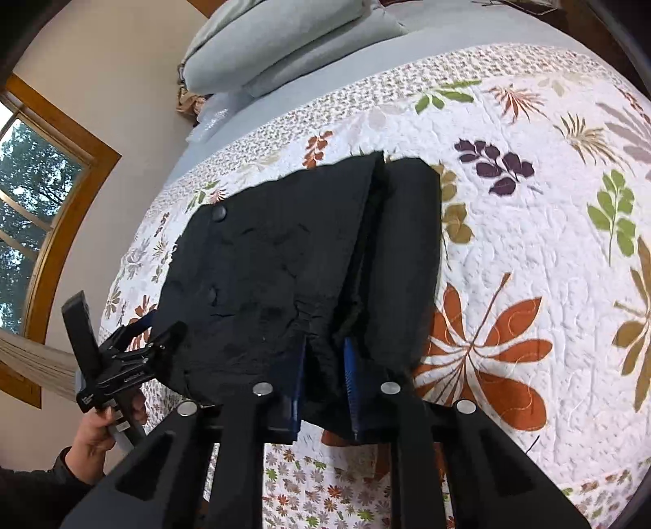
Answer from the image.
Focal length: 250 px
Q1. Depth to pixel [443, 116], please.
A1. approximately 24 cm

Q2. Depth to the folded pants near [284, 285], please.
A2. approximately 16 cm

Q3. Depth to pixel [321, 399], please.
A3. approximately 13 cm

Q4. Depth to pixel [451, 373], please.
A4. approximately 14 cm

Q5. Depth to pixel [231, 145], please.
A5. approximately 63 cm

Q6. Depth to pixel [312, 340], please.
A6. approximately 13 cm

